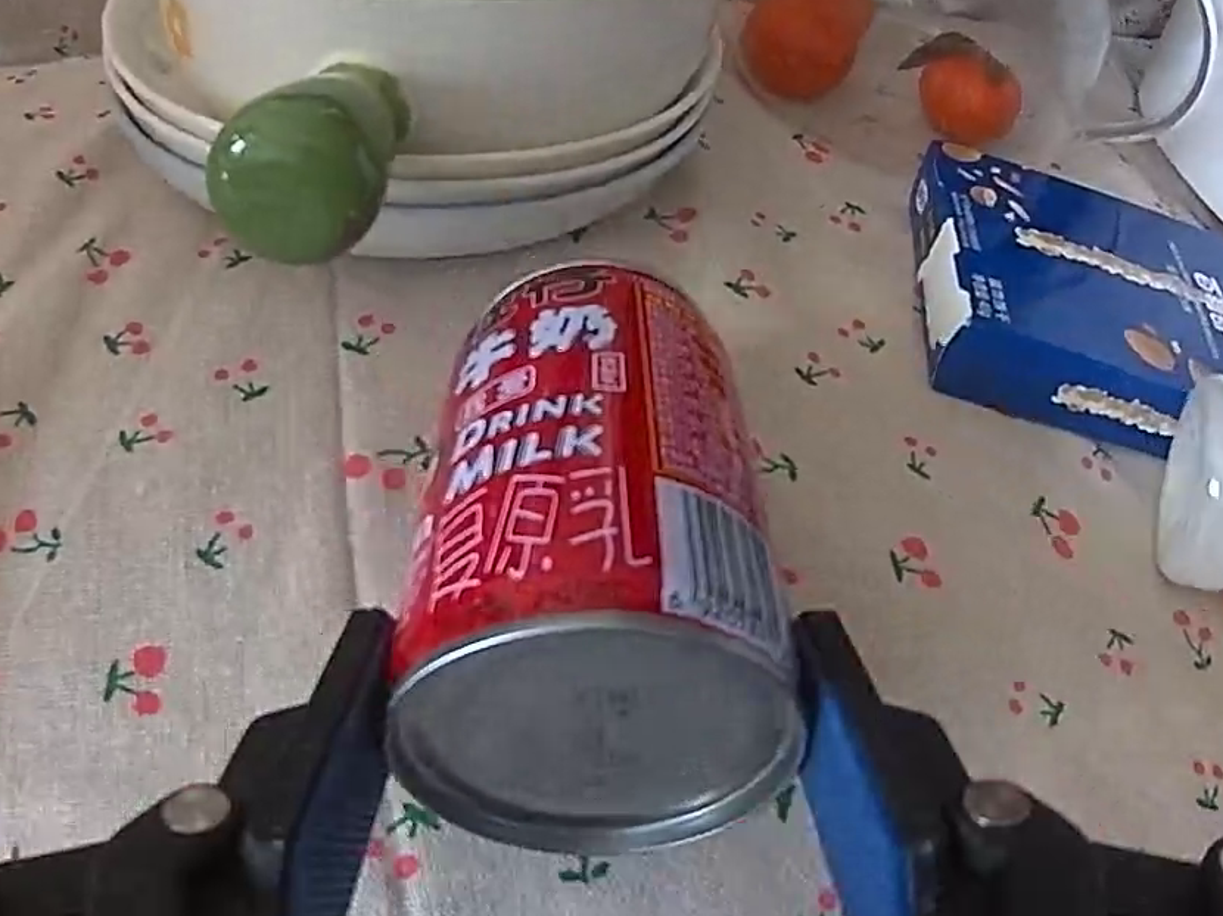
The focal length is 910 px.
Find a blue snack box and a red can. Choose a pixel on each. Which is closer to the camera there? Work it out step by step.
Blue snack box: pixel (1074, 307), depth ≈ 21.2 cm
Red can: pixel (593, 647), depth ≈ 9.2 cm
Compare the depths: 9.2 < 21.2
Closer: red can
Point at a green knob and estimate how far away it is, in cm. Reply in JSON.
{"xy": [298, 168], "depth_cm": 13.8}
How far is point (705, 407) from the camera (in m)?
0.12
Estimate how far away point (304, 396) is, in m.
0.19
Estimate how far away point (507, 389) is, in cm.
12.4
